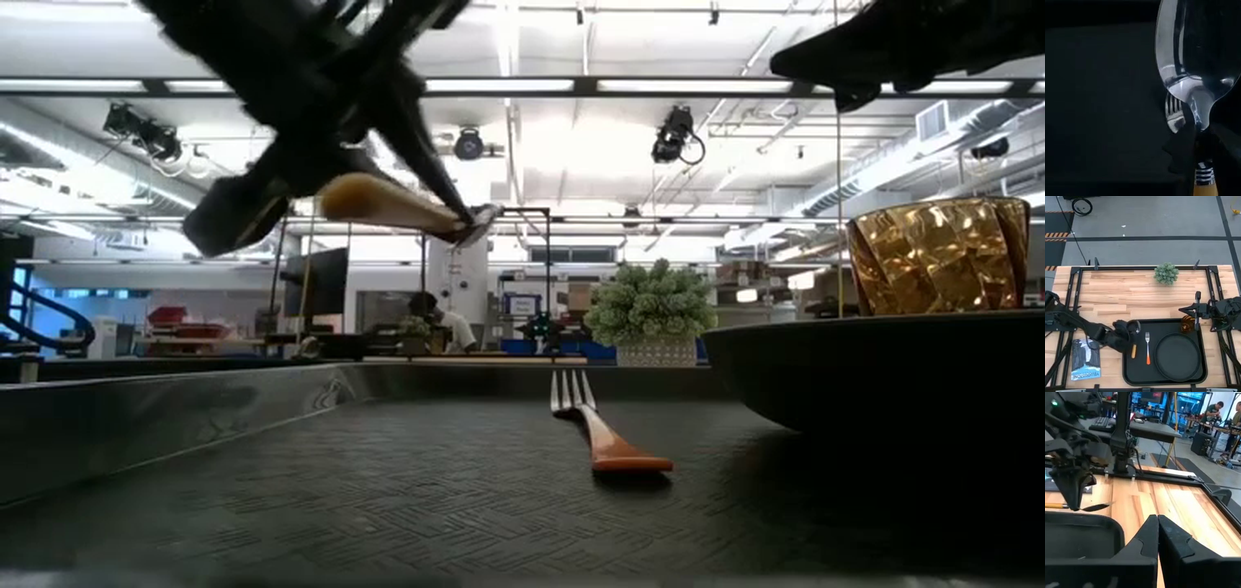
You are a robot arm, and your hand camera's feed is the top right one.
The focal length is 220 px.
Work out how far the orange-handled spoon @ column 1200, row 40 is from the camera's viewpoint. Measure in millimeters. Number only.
89
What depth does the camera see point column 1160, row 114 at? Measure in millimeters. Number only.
200
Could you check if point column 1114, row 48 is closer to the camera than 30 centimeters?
Yes.
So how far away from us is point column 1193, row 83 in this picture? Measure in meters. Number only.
0.092
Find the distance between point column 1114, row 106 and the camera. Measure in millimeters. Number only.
179
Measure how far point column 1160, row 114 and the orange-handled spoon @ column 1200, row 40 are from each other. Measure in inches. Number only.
4.7
